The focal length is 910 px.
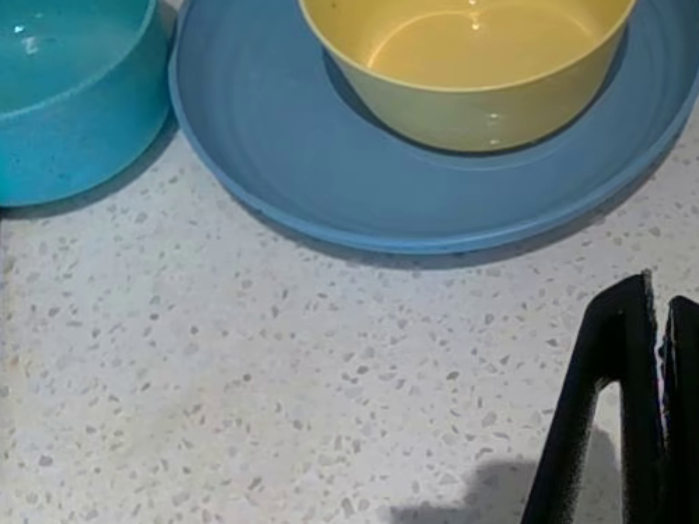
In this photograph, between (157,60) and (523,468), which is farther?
(157,60)

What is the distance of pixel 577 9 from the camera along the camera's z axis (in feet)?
1.156

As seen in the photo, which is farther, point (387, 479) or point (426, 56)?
point (426, 56)

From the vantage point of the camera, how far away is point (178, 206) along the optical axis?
1.170 ft

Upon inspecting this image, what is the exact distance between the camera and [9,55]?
0.400 m

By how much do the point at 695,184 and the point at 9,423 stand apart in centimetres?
24.7

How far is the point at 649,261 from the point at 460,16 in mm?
131

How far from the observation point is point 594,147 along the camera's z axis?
322 millimetres

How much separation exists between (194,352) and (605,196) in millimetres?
147

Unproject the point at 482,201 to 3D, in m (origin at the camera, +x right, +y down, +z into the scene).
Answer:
(0.047, -0.022, 0.322)

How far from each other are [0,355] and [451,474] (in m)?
0.161

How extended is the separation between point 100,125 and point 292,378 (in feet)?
0.353

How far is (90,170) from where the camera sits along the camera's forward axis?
0.345 m

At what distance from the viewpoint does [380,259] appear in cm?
32.6

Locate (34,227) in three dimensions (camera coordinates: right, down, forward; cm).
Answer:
(-11.1, -1.1, 36.5)

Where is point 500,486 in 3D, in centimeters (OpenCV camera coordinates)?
(4.6, 6.8, 27.0)

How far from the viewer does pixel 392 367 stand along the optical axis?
301 millimetres

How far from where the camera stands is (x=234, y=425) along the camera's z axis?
30.2 centimetres

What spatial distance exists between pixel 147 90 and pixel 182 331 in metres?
0.085

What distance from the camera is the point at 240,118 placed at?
353mm
